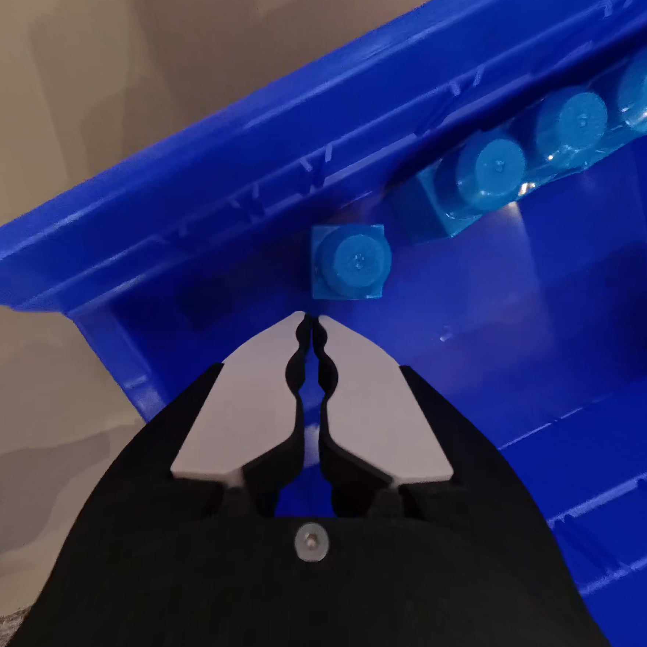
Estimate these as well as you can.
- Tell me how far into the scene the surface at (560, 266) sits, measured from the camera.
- Around 184 mm.
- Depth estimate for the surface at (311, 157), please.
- Around 85 mm.
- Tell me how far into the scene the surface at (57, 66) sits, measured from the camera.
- Around 135 mm.
